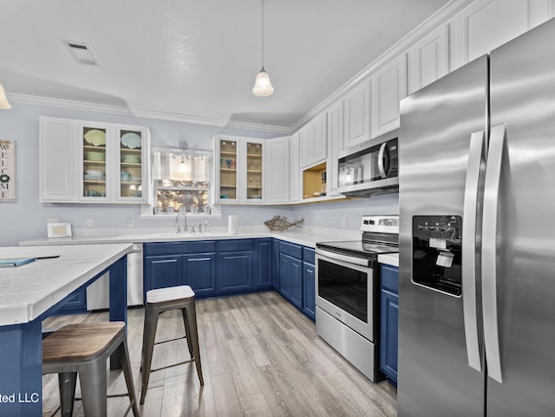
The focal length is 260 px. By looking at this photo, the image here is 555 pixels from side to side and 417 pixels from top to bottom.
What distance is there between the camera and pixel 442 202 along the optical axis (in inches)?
48.2

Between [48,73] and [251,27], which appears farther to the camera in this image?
[48,73]

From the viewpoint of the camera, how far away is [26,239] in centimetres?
323

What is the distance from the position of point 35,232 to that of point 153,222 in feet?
4.64

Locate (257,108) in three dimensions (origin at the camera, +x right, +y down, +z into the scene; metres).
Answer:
(-0.31, -1.44, 3.79)

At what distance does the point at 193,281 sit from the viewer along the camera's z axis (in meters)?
3.38

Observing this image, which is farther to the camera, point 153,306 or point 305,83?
point 305,83

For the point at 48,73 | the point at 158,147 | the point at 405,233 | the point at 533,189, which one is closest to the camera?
the point at 533,189

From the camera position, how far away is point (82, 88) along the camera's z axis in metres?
3.05

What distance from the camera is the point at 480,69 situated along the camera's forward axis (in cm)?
110

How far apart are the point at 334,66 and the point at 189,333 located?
277 centimetres

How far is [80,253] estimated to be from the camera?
1547mm

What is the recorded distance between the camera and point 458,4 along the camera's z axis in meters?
1.86

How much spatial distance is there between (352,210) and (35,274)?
288 cm

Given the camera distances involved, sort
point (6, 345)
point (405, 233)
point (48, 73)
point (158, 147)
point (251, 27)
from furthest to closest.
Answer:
1. point (158, 147)
2. point (48, 73)
3. point (251, 27)
4. point (405, 233)
5. point (6, 345)

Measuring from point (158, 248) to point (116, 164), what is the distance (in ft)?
4.15

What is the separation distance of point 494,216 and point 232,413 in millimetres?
1670

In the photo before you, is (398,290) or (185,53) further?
(185,53)

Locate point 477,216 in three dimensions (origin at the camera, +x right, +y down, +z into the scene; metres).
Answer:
(0.76, 0.03, 1.04)

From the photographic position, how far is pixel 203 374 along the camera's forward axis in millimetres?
1896

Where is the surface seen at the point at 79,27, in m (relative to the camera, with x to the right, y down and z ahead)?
(-1.61, -1.47, 2.06)

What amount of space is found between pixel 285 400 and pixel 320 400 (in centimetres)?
22

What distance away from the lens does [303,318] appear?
290cm
